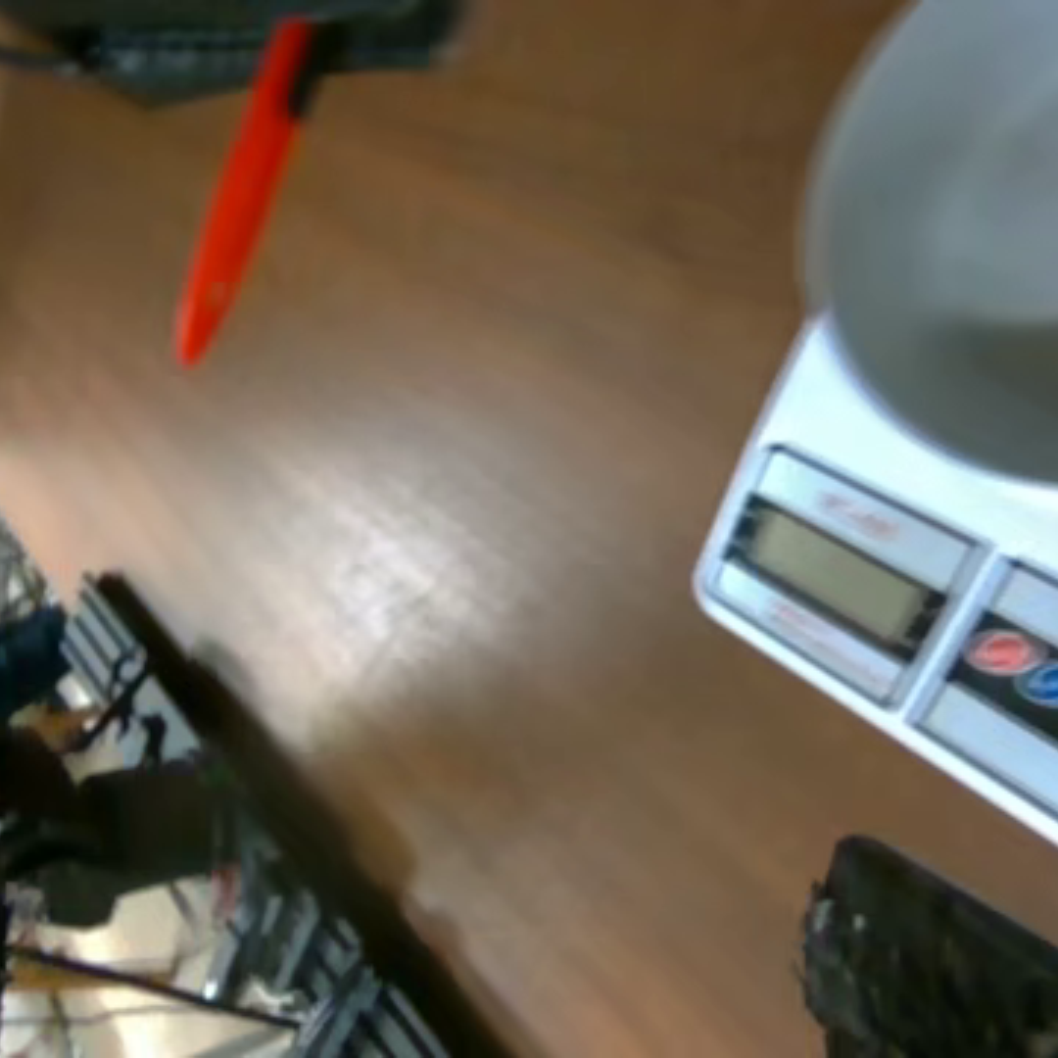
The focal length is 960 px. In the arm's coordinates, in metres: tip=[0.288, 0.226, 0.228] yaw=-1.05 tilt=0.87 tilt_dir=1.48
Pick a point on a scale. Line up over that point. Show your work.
Scale: at (1038, 545)
Where the gripper would land: (1003, 677)
Offset right in the picture: about 0.009 m
Offset up in the picture: about 0.035 m
Picture right, in the arm's axes = (cos(yaw), sin(yaw)) = (cos(-1.05), sin(-1.05)) = (0.498, -0.867)
Picture up, in the arm's axes = (-sin(yaw), cos(yaw)) = (0.867, 0.498)
Move = offset right * picture right + offset up * picture up = 0.009 * (0.498, -0.867) + 0.035 * (0.867, 0.498) = (0.035, 0.010) m
New position = tip + move = (0.288, 0.226) + (0.035, 0.010) = (0.323, 0.236) m
Length of the move = sqrt(0.035^2 + 0.010^2) = 0.036 m
Lined up before the move (within 0.02 m)? 0.036 >= 0.02, so no
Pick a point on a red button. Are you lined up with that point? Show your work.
Red button: at (1000, 650)
Where the gripper would land: (1003, 677)
Offset right in the picture: about 0.000 m
Offset up in the picture: about 0.007 m
Picture right, in the arm's axes = (cos(yaw), sin(yaw)) = (cos(-1.05), sin(-1.05)) = (0.498, -0.867)
Picture up, in the arm's axes = (-sin(yaw), cos(yaw)) = (0.867, 0.498)
Move = offset right * picture right + offset up * picture up = 0.000 * (0.498, -0.867) + 0.007 * (0.867, 0.498) = (0.006, 0.003) m
New position = tip + move = (0.288, 0.226) + (0.006, 0.003) = (0.294, 0.229) m
Length of the move = sqrt(0.006^2 + 0.003^2) = 0.007 m
Lined up (within 0.02 m)? 0.007 < 0.02, so yes
